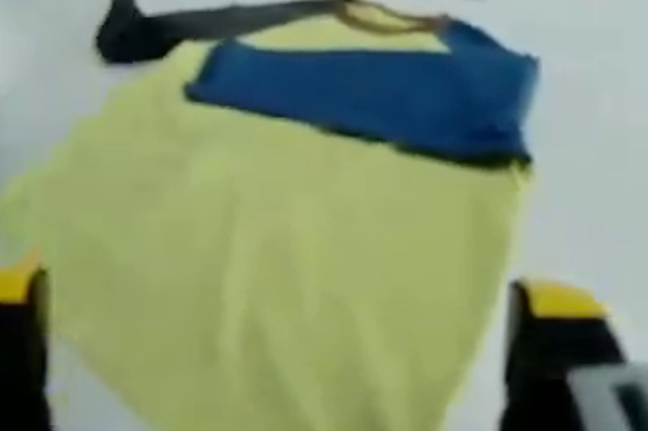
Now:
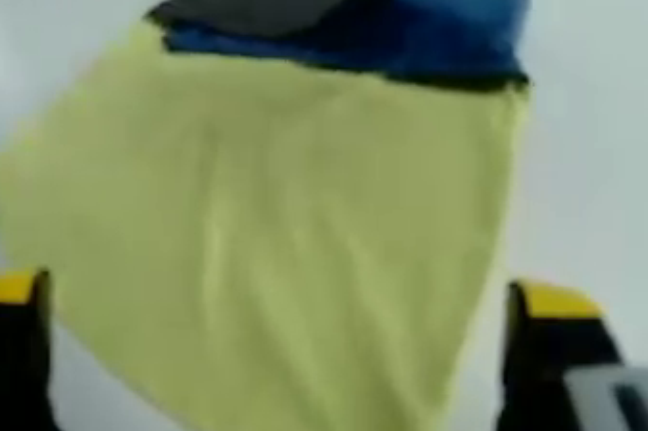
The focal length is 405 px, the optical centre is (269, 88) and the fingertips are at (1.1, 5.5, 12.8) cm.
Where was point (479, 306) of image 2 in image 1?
[473, 360]
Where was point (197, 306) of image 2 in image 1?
[206, 347]
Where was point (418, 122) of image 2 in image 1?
[424, 194]
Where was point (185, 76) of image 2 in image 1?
[203, 126]
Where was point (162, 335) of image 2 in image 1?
[173, 371]
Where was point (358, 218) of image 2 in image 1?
[362, 280]
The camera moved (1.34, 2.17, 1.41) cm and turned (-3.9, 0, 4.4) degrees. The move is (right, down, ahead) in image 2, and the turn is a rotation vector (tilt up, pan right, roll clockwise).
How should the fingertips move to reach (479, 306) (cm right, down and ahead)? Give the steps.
In image 1: (473, 360)
Lens distortion: too large to triangulate
Depth by eye ≈ 13.7 cm
Right of the camera ≈ 8.9 cm
Down from the camera ≈ 9.3 cm
From the fingertips = (right, down, depth) - fingertips = (8.9, 9.3, 13.7) - (1.1, 5.5, 12.8) = (7.8, 3.8, 0.9) cm
Between the fingers? no
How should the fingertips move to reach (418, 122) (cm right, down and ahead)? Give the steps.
In image 1: (424, 194)
Lens distortion: too large to triangulate
Depth by eye ≈ 22.3 cm
Right of the camera ≈ 8.6 cm
Down from the camera ≈ 1.9 cm
From the fingertips = (right, down, depth) - fingertips = (8.6, 1.9, 22.3) - (1.1, 5.5, 12.8) = (7.5, -3.6, 9.5) cm
Between the fingers? no
